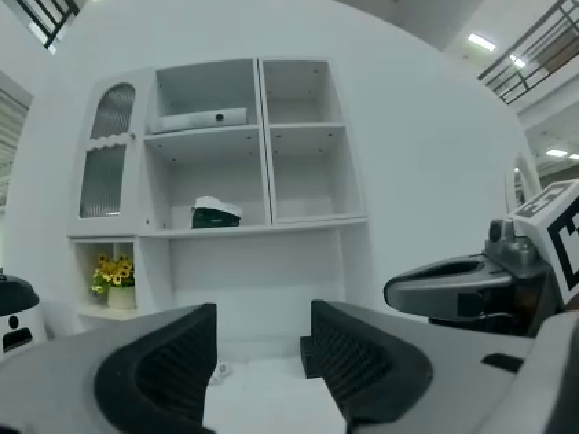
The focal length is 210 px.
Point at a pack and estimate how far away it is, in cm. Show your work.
Position in the image: (213, 214)
Endpoints: (191, 212), (241, 212)
Size in the image = 241 - 191 = 50 px
Real size ≈ 15.1 cm
Depth = focal length × real size / size in the image = 210 × 15.1 / 50 = 63.4 cm
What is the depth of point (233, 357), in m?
0.71
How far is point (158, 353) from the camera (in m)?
0.05
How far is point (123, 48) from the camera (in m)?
1.00
